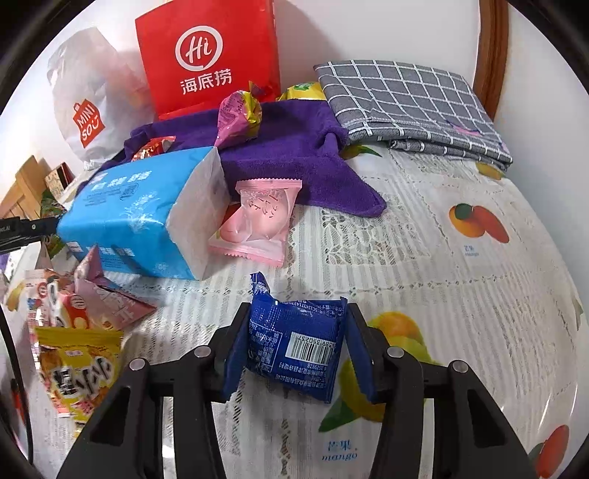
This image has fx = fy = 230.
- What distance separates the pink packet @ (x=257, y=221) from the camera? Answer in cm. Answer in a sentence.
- The pink packet @ (x=257, y=221) lies at roughly 15.1 centimeters from the camera.
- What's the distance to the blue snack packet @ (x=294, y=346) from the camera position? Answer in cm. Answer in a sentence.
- Seen from the camera, the blue snack packet @ (x=294, y=346) lies at a depth of 9.4 centimeters.
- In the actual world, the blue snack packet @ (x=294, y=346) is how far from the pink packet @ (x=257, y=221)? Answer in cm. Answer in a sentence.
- The vector from the blue snack packet @ (x=294, y=346) to the pink packet @ (x=257, y=221) has a length of 8.9 centimeters.
